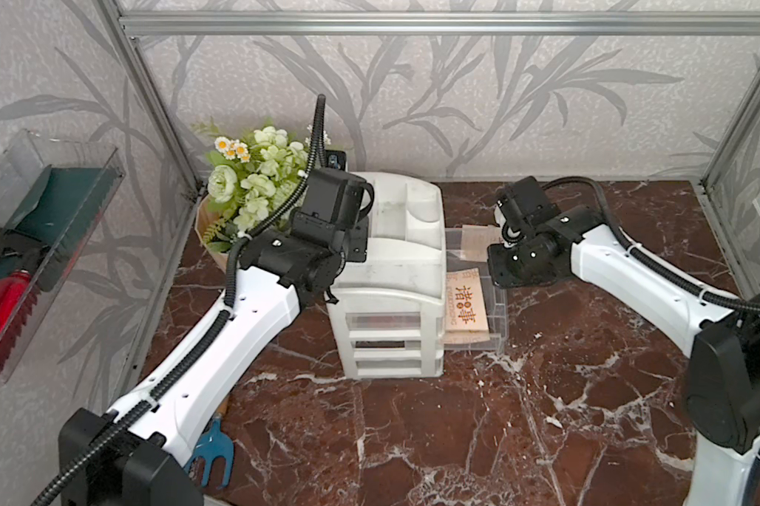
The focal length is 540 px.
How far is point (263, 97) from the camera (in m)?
1.105
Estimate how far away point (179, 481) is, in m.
0.426
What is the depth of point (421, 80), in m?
1.082
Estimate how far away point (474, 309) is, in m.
0.932
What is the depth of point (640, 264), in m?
0.584
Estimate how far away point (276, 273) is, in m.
0.535
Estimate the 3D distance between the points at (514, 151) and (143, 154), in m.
0.775
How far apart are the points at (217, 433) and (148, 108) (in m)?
0.637
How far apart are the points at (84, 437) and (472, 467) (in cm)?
57.9
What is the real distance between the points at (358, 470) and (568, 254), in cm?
47.8
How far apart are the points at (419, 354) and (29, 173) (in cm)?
63.1
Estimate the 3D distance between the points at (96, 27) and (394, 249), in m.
0.648
